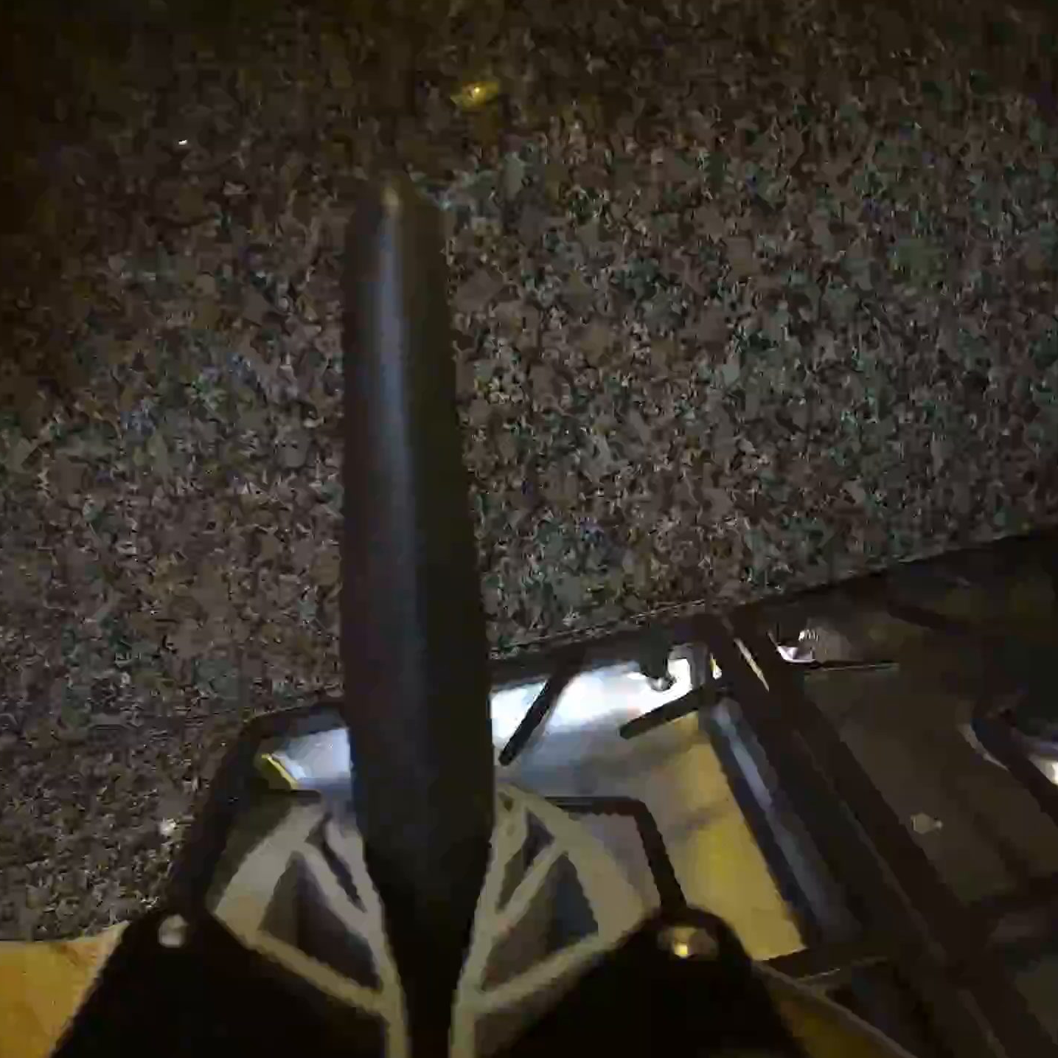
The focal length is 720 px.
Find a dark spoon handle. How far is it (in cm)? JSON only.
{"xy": [403, 502], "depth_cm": 10.2}
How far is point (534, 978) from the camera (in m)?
0.075
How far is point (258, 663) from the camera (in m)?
0.519
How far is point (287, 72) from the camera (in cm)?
36.0
